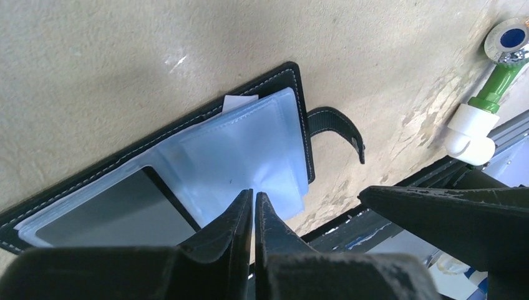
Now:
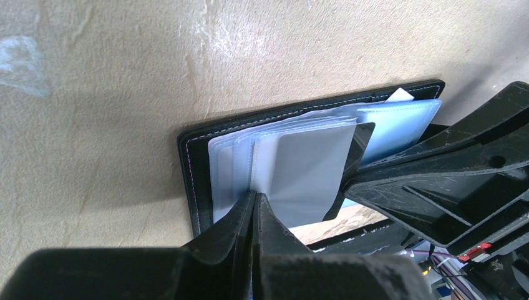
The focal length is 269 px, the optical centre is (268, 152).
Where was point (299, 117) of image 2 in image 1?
[152, 148]
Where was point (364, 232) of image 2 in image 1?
[349, 217]
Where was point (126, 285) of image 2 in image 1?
on the gripper
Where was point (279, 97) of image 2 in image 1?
[116, 138]
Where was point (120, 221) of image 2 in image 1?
hidden
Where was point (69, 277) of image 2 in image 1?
on the gripper
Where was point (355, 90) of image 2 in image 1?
[210, 102]
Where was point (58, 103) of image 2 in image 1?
out of view
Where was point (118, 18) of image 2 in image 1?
out of view
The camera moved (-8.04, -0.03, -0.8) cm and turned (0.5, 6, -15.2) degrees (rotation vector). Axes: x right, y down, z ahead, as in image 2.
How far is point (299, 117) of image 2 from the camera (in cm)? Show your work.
Same point in image 1: (152, 148)
Lens distortion: small
Without the rotation = (152, 148) rotated by (-0.5, -6, 15.2) degrees = (122, 114)
Disparity in x = 122 - 299 = -177 px
Pixels from centre = 122 - 268 = -146 px
Depth = (focal length * move right - pixels from centre * move ahead) / disparity = (269 * (-8.04) - (-146) * (-0.8)) / (-177) = (-2162.76 - 116.8) / (-177) = -2279.56 / (-177) = 12.9 cm
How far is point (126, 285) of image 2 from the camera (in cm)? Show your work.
Same point in image 1: it moves with the camera, so can't triangulate
Depth ≈ 3.0 cm
